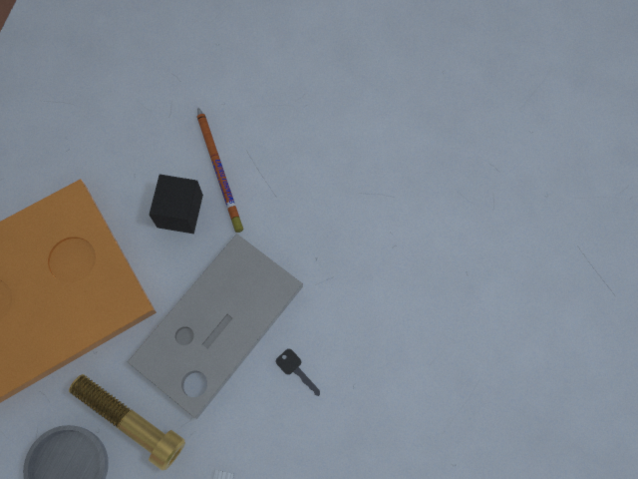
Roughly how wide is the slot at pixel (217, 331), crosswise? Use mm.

7

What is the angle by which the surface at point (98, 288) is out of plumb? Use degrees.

90

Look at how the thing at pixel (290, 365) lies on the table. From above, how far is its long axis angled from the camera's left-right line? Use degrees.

47

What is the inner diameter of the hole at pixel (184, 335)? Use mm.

17

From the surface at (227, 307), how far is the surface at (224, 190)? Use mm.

117

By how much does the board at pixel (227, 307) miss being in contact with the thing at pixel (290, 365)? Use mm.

23

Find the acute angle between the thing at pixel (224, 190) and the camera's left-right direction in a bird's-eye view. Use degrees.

71

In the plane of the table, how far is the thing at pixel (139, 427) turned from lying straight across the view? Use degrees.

34

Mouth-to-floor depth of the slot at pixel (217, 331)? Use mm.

4

